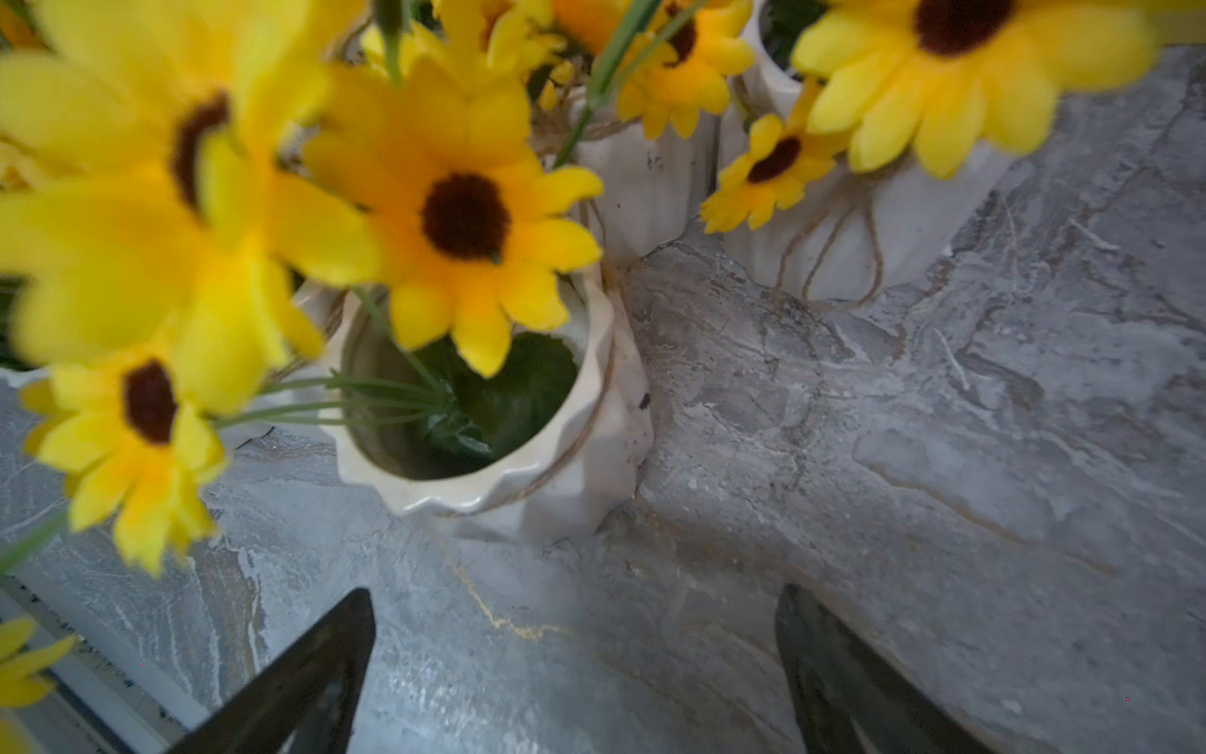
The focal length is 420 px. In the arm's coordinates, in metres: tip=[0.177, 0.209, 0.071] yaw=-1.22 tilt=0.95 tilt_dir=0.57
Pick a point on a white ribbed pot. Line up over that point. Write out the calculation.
White ribbed pot: at (542, 496)
Where the gripper would land: (631, 605)
Gap right in the picture ≈ -0.009 m
Gap up in the picture ≈ 0.024 m
Picture right, in the arm's axes = (cos(yaw), sin(yaw)) = (cos(-1.22), sin(-1.22)) = (0.344, -0.939)
Picture up, in the arm's axes = (-sin(yaw), cos(yaw)) = (0.939, 0.344)
Move = gap right × picture right + gap up × picture up = -0.009 × (0.344, -0.939) + 0.024 × (0.939, 0.344) = (0.019, 0.017) m
Goal = tip + move = (0.177, 0.209) + (0.019, 0.017) = (0.196, 0.226) m
Length of the move = √(0.019² + 0.017²) = 0.025 m
Lined up before the move (within 0.02 m)? 0.025 ≥ 0.02, so no
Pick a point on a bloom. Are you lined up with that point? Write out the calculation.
Bloom: at (789, 158)
Where the gripper would land: (631, 605)
Gap right in the picture ≈ 0.059 m
Gap up in the picture ≈ 0.099 m
Picture right, in the arm's axes = (cos(yaw), sin(yaw)) = (cos(-1.22), sin(-1.22)) = (0.344, -0.939)
Picture up, in the arm's axes = (-sin(yaw), cos(yaw)) = (0.939, 0.344)
Move = gap right × picture right + gap up × picture up = 0.059 × (0.344, -0.939) + 0.099 × (0.939, 0.344) = (0.113, -0.021) m
Goal = tip + move = (0.177, 0.209) + (0.113, -0.021) = (0.290, 0.188) m
Length of the move = √(0.113² + (-0.021)²) = 0.115 m
Lined up (within 0.02 m)? 0.115 ≥ 0.02, so no
